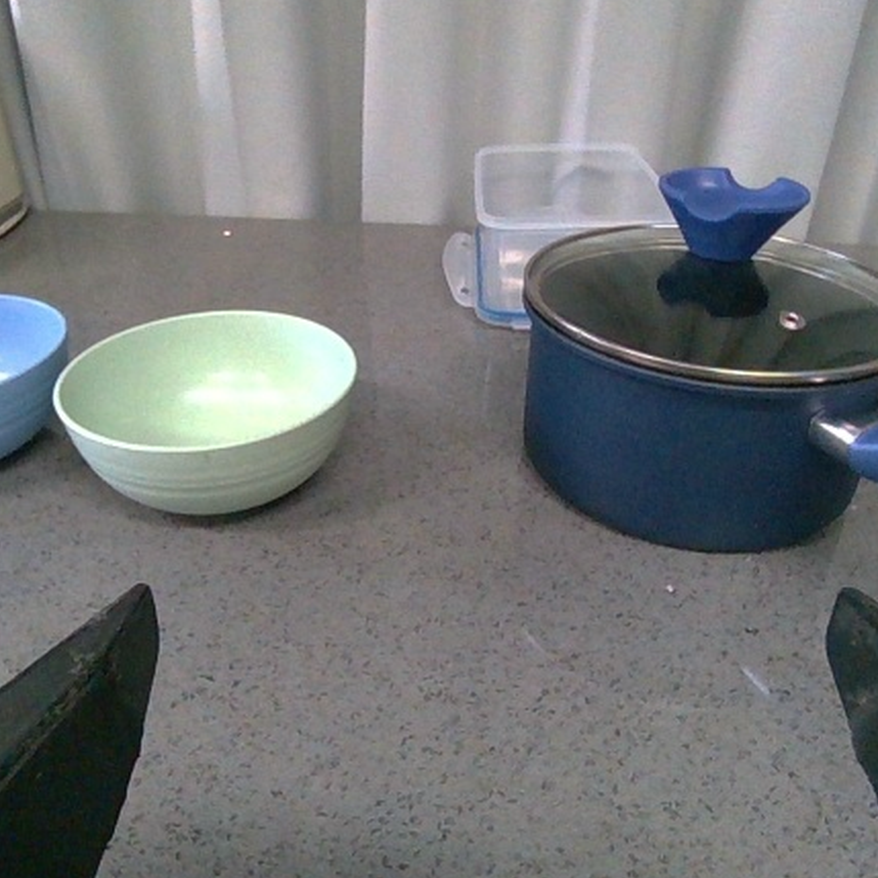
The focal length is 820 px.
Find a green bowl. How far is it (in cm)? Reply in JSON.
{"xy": [201, 414], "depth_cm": 41.4}
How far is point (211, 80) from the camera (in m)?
0.691
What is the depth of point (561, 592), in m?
0.319
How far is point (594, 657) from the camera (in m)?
0.290
